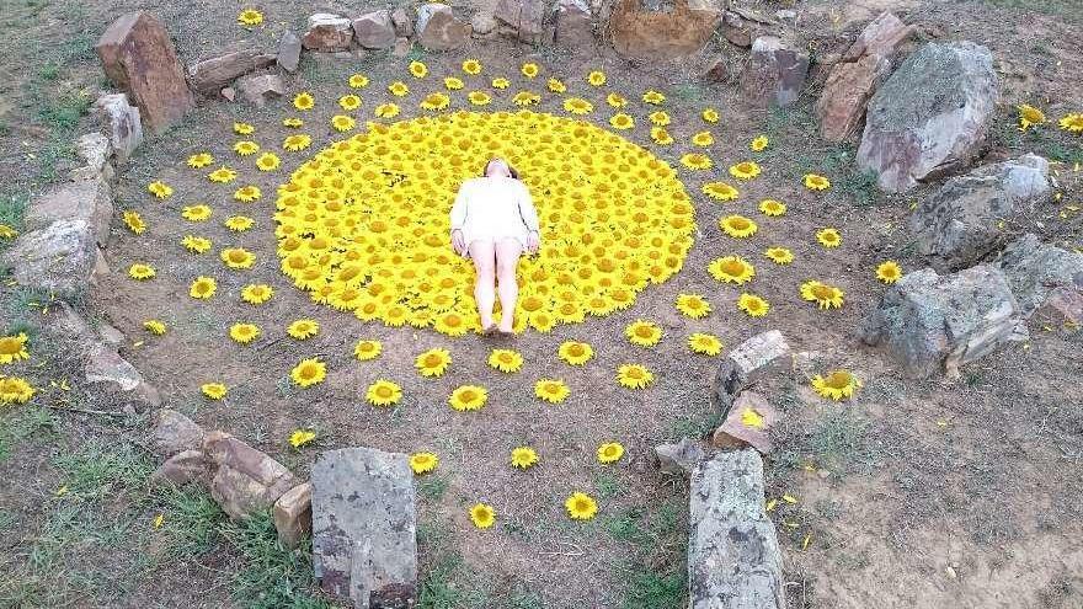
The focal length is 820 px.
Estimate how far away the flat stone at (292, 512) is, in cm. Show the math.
Opposite edges: (293, 486), (291, 549)
True span: about 35.0 cm
Span in pixels = sqrt((293 - 291)^2 + (549 - 486)^2) = 63 px
Distance = focal length * true span / span in pixels = 820 * 35.0 / 63 = 455.6 cm
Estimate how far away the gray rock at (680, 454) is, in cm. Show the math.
Opposite edges: (655, 455), (706, 455)
True span: about 33.0 cm
Span in pixels = 706 - 655 = 51 px
Distance = focal length * true span / span in pixels = 820 * 33.0 / 51 = 530.6 cm
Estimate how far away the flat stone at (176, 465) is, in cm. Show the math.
Opposite edges: (151, 481), (208, 464)
True span: about 35.5 cm
Span in pixels = sqrt((208 - 151)^2 + (481 - 464)^2) = 59 px
Distance = focal length * true span / span in pixels = 820 * 35.5 / 59 = 493.4 cm
